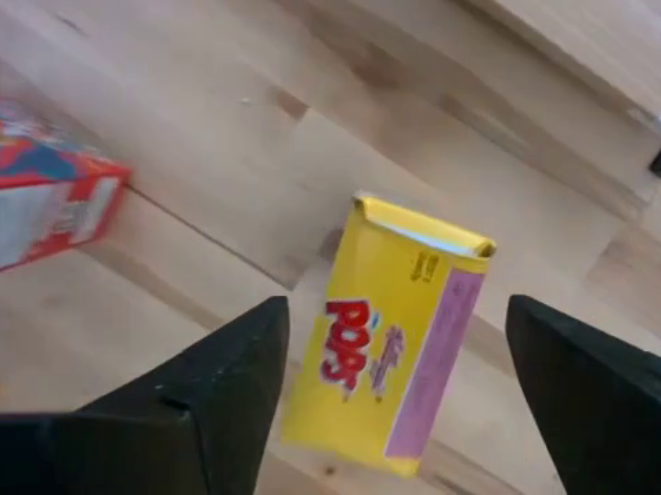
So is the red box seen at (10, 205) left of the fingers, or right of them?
left
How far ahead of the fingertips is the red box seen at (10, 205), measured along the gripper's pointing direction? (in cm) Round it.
about 5 cm
